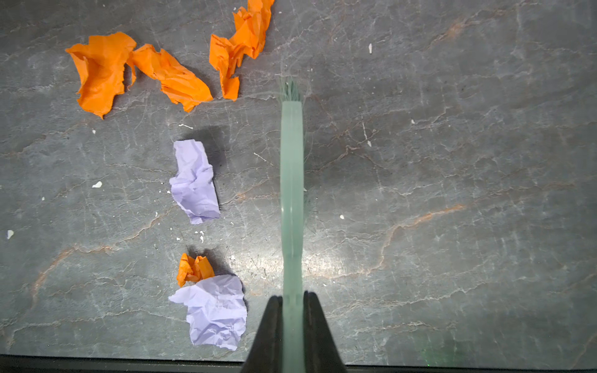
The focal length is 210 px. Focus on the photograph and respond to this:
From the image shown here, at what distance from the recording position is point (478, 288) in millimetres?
224

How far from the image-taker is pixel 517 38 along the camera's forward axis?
207mm

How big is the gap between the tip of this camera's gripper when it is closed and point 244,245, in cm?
14.4

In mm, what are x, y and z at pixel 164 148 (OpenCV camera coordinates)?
(-137, -37, 225)

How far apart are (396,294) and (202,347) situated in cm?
22.5

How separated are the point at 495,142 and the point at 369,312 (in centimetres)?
21.2

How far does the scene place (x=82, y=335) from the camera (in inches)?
9.47

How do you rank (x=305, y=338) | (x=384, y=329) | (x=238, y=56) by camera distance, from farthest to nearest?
1. (x=384, y=329)
2. (x=238, y=56)
3. (x=305, y=338)

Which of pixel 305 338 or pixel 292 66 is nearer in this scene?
pixel 305 338

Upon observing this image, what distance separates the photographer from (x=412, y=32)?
20.9 cm

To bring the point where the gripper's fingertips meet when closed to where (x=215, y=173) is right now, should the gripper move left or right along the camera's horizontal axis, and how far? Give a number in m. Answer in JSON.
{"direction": "left", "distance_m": 0.081}

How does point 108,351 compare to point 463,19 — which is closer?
point 463,19

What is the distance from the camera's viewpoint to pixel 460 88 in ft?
0.693

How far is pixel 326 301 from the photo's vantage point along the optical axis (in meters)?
0.230

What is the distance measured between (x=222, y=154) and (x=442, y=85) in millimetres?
236

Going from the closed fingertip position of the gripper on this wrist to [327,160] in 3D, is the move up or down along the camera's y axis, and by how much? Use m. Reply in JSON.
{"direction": "up", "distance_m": 0.075}

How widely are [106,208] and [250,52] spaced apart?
0.725 feet

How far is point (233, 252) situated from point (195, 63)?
192 mm

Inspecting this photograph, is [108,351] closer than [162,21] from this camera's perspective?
No

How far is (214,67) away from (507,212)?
1.079ft

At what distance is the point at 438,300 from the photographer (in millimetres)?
226

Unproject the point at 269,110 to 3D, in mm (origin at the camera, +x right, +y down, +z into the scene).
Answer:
(-23, -74, 219)

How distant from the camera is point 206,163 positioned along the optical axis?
199mm

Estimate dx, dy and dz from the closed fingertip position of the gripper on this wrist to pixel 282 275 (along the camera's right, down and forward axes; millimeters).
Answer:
(-9, 42, 135)

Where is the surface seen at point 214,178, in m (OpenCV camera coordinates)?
(-0.083, -0.007, 0.225)

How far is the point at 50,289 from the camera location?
0.238m

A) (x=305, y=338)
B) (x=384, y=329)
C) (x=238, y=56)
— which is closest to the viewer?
(x=305, y=338)
